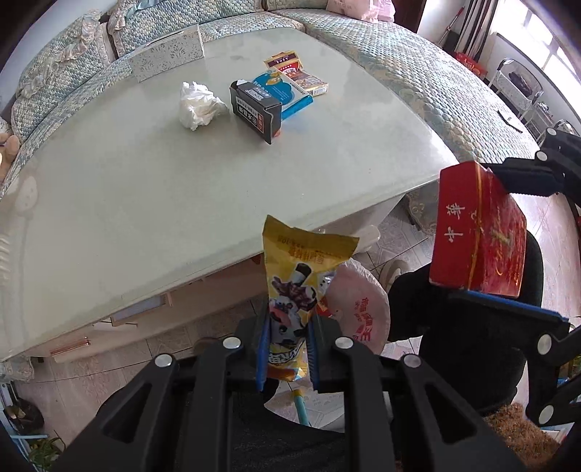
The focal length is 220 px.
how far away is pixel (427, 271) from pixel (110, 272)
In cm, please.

58 cm

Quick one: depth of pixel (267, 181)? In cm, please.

24 cm

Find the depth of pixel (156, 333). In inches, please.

21 in

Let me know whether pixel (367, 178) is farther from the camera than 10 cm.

yes

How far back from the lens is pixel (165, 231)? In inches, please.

9 in

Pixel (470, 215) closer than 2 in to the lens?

no

